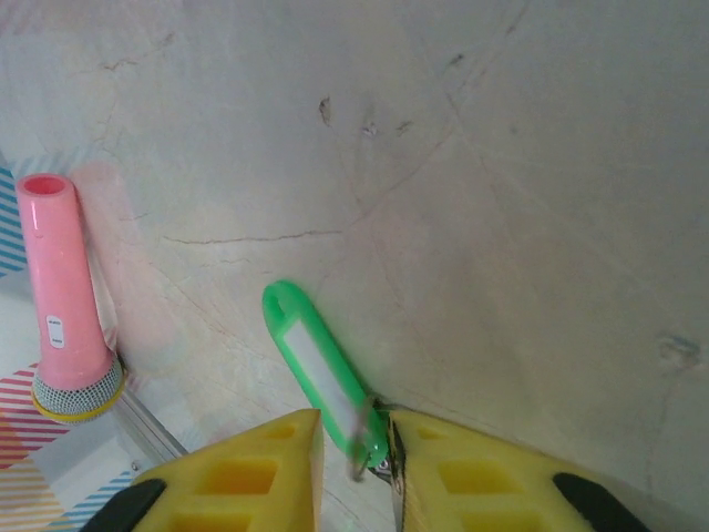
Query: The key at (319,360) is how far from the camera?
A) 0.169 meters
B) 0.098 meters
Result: B
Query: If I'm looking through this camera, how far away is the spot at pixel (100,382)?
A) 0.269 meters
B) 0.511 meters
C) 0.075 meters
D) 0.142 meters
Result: A
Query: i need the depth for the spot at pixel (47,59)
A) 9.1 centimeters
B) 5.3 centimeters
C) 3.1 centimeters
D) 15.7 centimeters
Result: D
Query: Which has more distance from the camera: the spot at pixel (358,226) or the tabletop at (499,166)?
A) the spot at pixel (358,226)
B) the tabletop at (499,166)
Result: A
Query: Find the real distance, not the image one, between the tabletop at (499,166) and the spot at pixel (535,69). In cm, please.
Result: 1.2 centimeters
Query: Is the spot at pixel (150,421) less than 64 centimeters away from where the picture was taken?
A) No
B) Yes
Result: B
